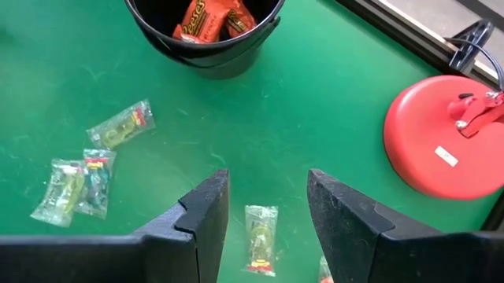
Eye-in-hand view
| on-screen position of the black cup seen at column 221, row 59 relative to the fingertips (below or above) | above |
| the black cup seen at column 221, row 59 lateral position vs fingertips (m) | left 0.037 |
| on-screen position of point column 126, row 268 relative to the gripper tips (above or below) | below |
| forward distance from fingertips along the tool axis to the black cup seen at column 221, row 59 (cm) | 14.0 |
